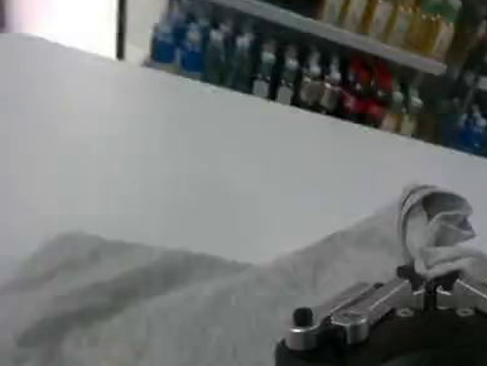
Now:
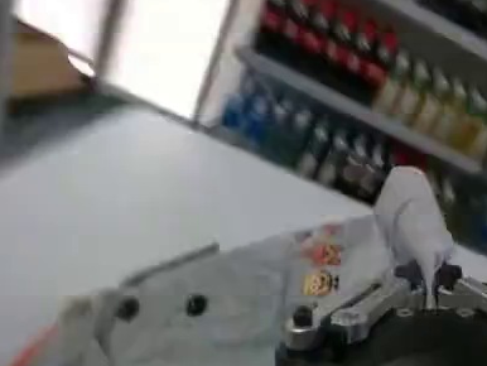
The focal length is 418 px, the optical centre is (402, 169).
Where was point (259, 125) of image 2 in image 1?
[197, 55]
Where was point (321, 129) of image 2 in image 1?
[268, 50]
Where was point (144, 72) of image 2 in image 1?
[55, 16]
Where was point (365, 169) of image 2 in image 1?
[323, 87]
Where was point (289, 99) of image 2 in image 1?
[226, 21]
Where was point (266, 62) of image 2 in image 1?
out of view
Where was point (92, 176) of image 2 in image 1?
out of view
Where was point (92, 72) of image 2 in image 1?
out of view
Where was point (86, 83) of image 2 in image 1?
out of view
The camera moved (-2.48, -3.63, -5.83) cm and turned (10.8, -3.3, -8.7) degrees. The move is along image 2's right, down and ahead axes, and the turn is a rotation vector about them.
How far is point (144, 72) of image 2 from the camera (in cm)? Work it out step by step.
Match in image 1: (55, 16)
Lens distortion: small
Corrected for the turn = (55, 16) rotated by (-10.8, 3.3, 8.7) degrees = (130, 61)
Disparity in x = 130 - 144 = -14 px
Pixels from centre = 130 - 402 = -272 px
Depth = (focal length * move right - pixels from centre * move ahead) / disparity = (418 * (-2.48) - (-272) * (-5.83)) / (-14) = (-1036.64 - 1585.76) / (-14) = -2622.4 / (-14) = 187.3 cm
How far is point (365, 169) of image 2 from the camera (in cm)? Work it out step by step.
Match in image 1: (323, 87)
Lens distortion: small
Corrected for the turn = (323, 87) rotated by (-10.8, 3.3, 8.7) degrees = (356, 158)
Disparity in y = 158 - 169 = -11 px
Pixels from centre = 158 - 169 = -11 px
Depth = (focal length * move down - pixels from centre * move ahead) / disparity = (418 * (-3.63) - (-11) * (-5.83)) / (-11) = (-1517.34 - 64.13) / (-11) = -1581.47 / (-11) = 143.8 cm
